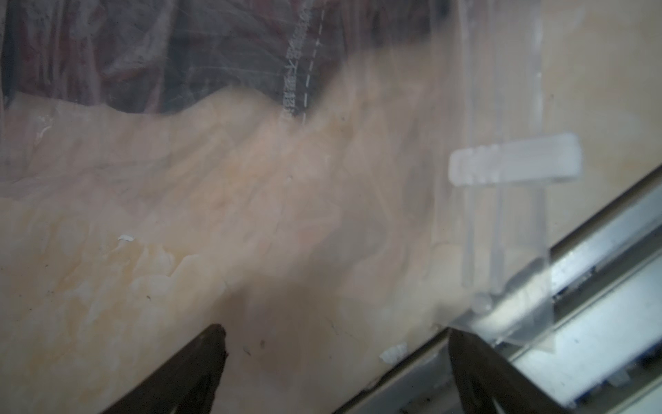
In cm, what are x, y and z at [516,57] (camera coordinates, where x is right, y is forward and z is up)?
(9.5, 12.1, 7.2)

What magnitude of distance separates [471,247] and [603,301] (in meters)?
0.051

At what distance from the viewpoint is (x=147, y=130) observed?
0.179 meters

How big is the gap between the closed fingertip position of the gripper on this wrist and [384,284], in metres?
0.036

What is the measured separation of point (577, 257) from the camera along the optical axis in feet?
0.330

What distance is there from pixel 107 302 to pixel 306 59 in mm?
201

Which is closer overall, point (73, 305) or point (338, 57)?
point (338, 57)

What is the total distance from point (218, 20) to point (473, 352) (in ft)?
0.681

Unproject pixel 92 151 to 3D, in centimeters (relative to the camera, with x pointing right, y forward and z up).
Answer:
(-19.8, 19.0, 4.1)

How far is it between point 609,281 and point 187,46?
250mm

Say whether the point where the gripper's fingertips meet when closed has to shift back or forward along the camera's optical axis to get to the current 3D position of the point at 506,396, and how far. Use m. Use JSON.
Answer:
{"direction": "back", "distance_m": 0.031}

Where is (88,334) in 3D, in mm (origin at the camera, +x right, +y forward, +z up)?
(-170, 160, -84)

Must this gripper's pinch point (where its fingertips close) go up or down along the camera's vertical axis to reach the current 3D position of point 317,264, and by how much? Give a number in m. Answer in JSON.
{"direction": "up", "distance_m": 0.020}

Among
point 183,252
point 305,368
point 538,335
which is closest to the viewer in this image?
point 538,335

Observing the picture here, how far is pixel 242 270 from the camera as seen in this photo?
139 mm

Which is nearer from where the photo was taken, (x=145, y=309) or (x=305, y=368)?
(x=305, y=368)

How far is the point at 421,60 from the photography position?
132mm

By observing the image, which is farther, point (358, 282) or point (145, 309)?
point (145, 309)

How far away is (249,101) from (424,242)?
139 millimetres

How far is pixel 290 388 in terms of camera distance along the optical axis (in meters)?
0.121

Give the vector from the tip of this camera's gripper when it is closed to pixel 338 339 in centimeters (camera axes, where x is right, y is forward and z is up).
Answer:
(0.2, 2.4, -1.4)

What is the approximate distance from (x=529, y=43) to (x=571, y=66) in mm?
22

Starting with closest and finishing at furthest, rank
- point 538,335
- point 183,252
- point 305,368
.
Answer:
point 538,335, point 305,368, point 183,252

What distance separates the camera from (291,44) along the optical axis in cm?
13.1

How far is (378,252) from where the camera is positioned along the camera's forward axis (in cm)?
12.1

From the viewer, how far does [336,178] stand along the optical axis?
0.439 ft

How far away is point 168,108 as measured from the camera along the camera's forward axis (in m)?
0.169
